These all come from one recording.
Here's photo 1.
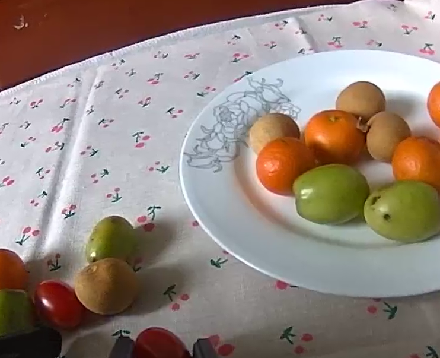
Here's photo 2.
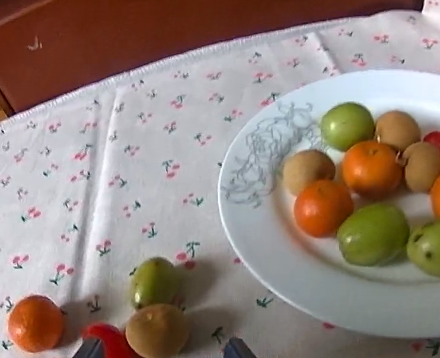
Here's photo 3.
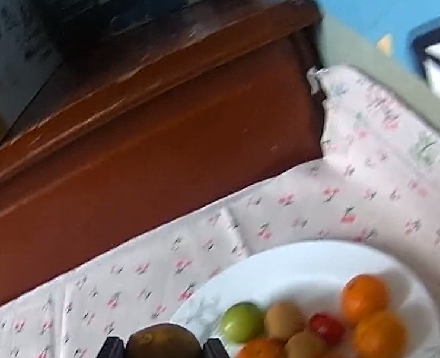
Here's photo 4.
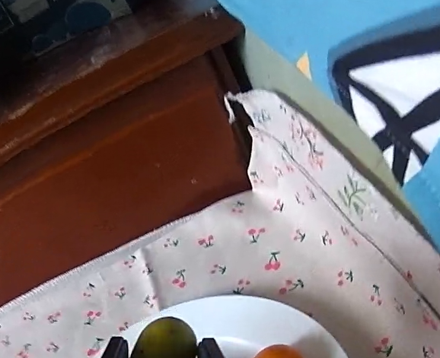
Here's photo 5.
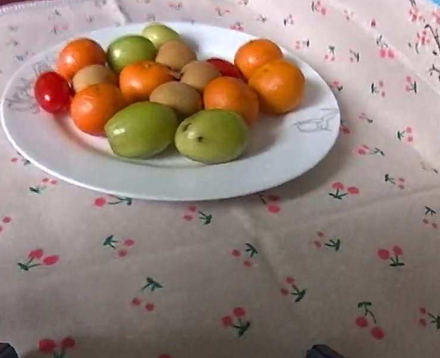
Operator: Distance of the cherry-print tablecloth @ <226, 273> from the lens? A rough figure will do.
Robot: 18 centimetres
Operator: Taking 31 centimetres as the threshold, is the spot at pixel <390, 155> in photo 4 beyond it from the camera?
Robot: no
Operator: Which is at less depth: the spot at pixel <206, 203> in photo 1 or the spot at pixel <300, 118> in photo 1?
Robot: the spot at pixel <206, 203> in photo 1
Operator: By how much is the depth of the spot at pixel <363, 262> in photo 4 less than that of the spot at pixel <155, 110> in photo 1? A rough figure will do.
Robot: 7 centimetres
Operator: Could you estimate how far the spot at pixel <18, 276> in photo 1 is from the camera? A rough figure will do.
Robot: 22 centimetres
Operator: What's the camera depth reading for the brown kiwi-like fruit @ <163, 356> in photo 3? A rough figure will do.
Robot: 13 centimetres
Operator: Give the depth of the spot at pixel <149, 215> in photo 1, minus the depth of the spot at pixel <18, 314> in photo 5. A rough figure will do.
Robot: 9 centimetres
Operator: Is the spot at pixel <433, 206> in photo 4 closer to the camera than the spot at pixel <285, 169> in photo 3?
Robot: yes
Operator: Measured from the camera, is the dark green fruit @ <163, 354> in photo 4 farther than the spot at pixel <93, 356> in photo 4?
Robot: no
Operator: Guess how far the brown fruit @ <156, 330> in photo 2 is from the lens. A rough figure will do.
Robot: 19 centimetres
